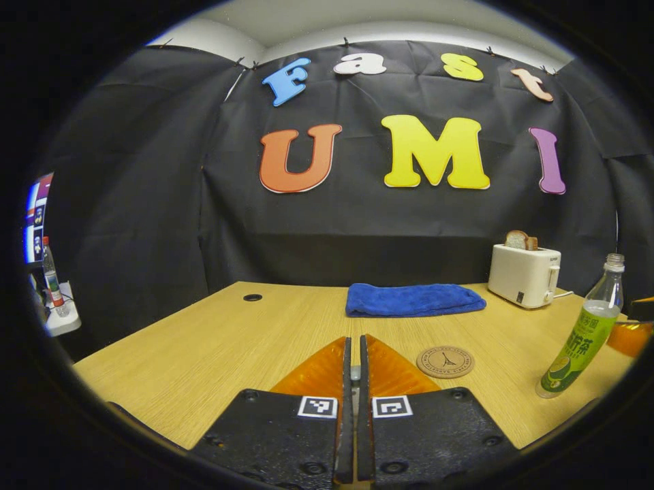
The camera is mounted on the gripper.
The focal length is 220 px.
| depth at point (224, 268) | 783 mm. |
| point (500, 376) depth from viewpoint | 166 mm. |
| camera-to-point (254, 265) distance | 752 mm. |
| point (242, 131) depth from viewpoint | 750 mm. |
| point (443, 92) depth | 514 mm. |
